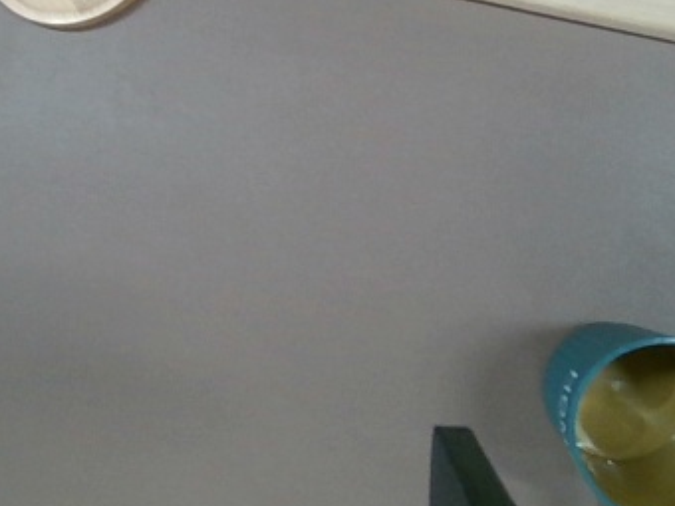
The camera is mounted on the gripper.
Test item: indicate whether the cup seen at (662, 439) is located left or right of the gripper. Reply in plain English.

The cup seen at (662, 439) is positioned to the gripper's right.

Along the approach direction, how far is the cup seen at (662, 439) past the fingertips? I need it in centimetres. Reply in plain English.

The cup seen at (662, 439) lies ahead of the gripper tips, along the gripper axis, by 24.0 centimeters.

